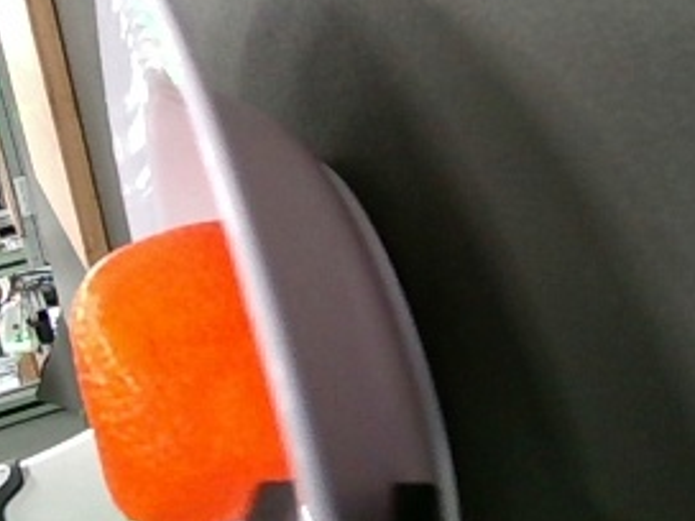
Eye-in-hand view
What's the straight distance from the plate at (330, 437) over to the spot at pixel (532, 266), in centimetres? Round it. 4 centimetres.
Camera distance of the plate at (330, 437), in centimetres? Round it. 14 centimetres.
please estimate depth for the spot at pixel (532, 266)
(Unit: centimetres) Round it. 15 centimetres.
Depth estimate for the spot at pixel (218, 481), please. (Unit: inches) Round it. 8 inches.
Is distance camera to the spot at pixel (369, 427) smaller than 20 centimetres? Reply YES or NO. YES.
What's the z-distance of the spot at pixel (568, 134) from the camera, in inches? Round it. 5 inches.
